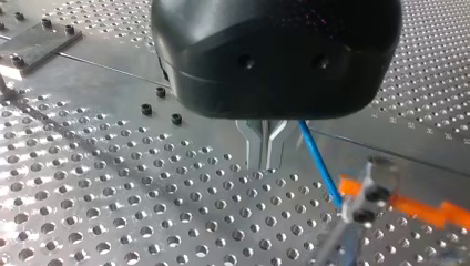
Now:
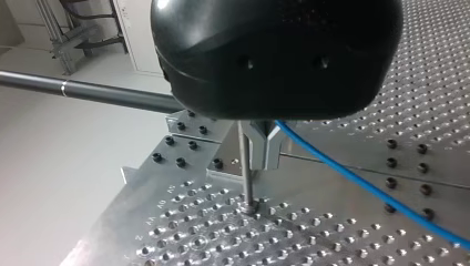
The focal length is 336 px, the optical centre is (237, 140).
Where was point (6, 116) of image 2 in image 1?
out of view
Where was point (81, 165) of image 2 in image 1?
out of view
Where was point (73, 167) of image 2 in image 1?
out of view
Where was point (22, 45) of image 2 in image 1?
out of view
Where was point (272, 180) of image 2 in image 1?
[45, 77]
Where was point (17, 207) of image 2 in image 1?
out of view
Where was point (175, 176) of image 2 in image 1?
out of view
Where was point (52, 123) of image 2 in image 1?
out of view
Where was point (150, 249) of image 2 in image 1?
out of view
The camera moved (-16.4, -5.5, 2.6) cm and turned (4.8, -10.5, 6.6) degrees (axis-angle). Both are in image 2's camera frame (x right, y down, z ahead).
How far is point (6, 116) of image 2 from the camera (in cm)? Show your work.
Same point in image 1: out of view, so can't triangulate
Depth by eye ≈ 176.9 cm
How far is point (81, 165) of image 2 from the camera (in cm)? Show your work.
Same point in image 1: out of view, so can't triangulate
Depth by eye ≈ 144.9 cm
